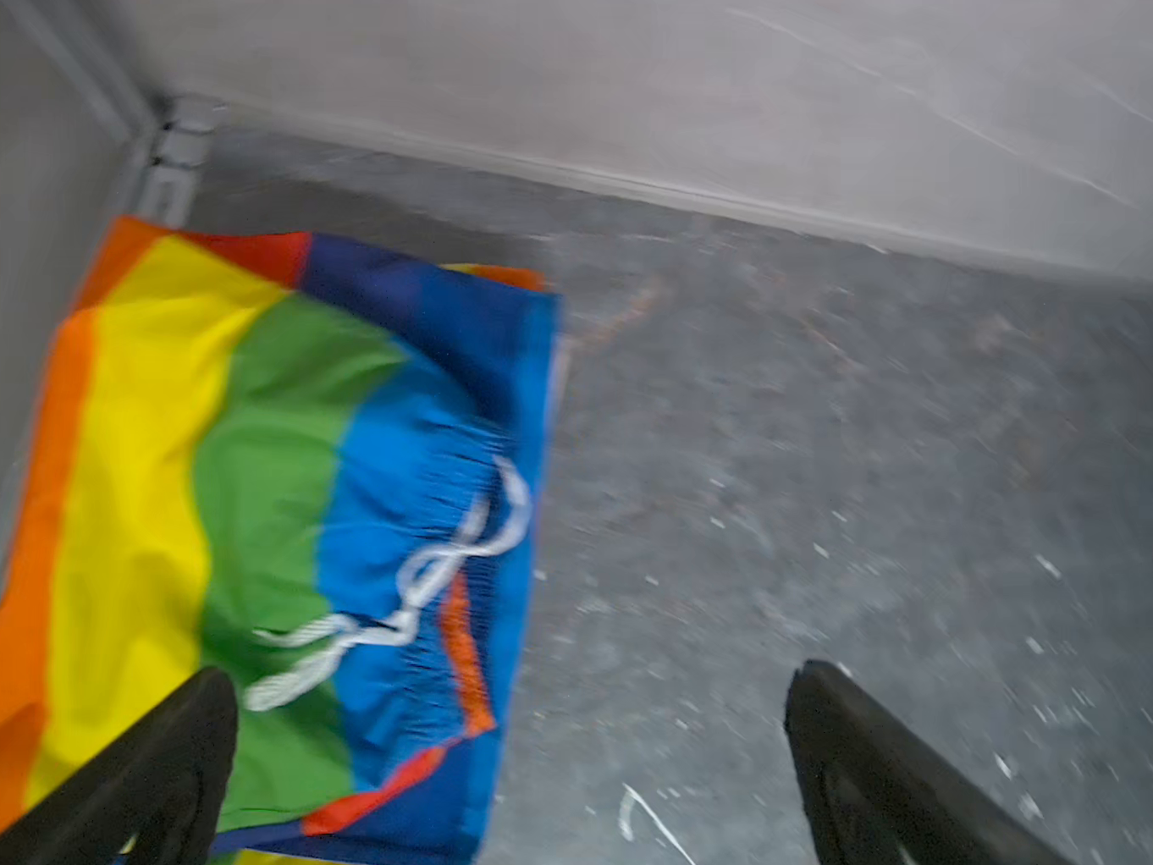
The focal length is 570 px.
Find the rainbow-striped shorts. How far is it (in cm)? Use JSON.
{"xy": [276, 511], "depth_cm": 25.4}
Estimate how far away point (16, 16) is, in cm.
34.1
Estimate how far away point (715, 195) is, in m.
0.444
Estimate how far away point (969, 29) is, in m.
0.309
